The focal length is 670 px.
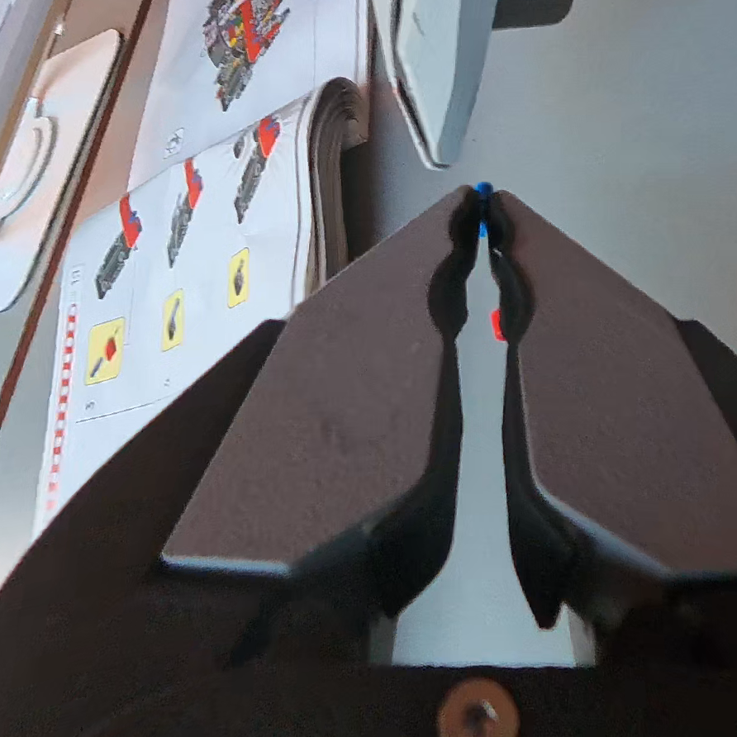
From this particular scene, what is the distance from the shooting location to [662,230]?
0.571 feet

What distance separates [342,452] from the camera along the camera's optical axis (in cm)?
8.0

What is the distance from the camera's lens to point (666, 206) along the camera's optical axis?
0.174m

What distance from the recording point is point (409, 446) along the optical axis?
0.260 ft

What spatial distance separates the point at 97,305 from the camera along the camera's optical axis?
0.359 metres

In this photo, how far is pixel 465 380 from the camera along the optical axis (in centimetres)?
21.3

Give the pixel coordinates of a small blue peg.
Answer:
[483,192]

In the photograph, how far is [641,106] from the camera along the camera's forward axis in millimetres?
186

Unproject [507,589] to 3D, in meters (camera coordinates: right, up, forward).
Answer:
(0.040, -0.058, 0.189)

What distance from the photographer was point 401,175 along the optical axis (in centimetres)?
25.7
